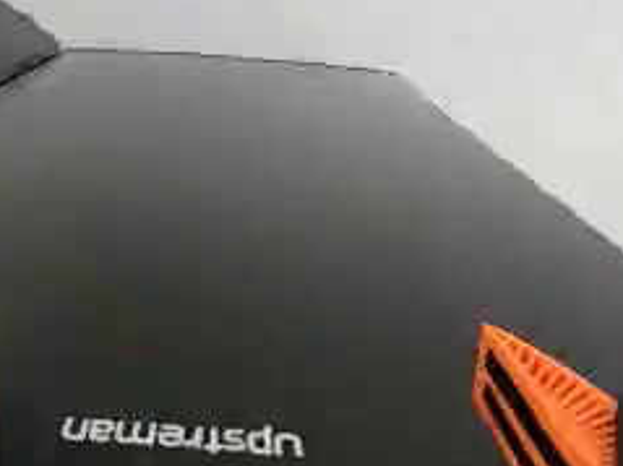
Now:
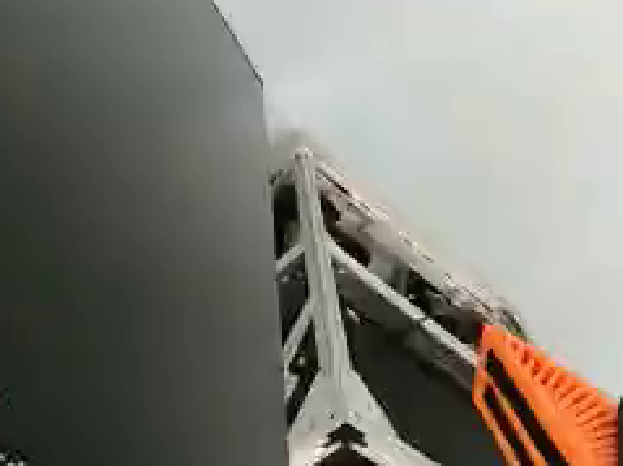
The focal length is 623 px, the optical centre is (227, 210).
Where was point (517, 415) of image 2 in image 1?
on the gripper
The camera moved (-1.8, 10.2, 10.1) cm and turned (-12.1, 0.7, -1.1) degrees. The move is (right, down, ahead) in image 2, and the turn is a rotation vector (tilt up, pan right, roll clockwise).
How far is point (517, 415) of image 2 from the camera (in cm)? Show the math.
Match in image 1: it moves with the camera, so can't triangulate
Depth ≈ 15.4 cm
